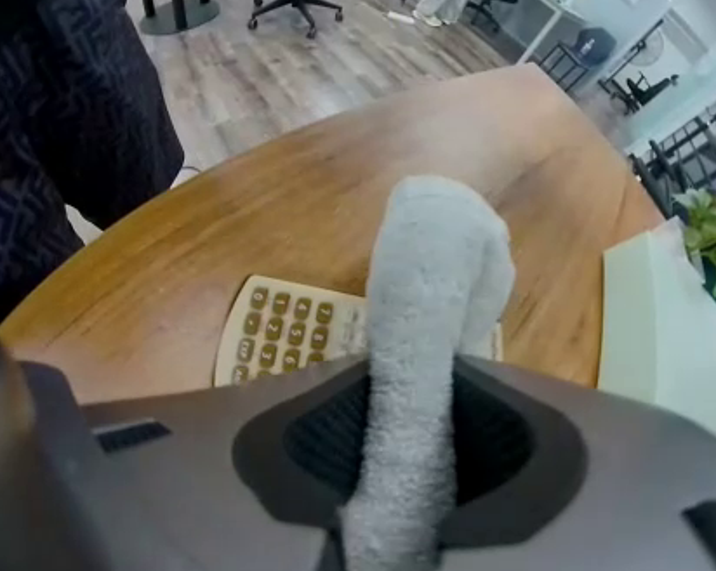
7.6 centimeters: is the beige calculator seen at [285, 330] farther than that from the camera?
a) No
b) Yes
b
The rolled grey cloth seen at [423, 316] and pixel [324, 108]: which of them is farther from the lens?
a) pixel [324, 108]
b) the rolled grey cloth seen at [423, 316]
a
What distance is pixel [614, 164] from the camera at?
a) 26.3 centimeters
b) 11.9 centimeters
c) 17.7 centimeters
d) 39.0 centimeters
a
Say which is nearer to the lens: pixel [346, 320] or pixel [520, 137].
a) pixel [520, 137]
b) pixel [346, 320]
b
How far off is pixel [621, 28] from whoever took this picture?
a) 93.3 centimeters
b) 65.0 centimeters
a
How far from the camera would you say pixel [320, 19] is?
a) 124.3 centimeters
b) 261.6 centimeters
a
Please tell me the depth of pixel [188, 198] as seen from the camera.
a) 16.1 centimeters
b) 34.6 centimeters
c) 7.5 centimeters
a
